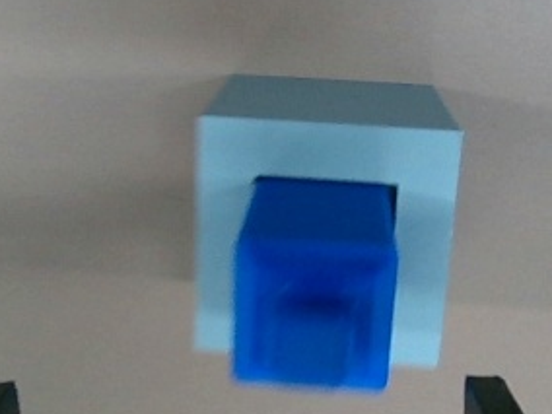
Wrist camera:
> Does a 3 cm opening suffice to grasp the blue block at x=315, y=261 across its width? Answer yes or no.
No.
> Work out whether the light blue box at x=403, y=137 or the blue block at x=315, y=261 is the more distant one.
The light blue box.
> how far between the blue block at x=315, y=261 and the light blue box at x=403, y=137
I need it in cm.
Approximately 6.3 cm.
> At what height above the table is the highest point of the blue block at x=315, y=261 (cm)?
Approximately 13.8 cm.
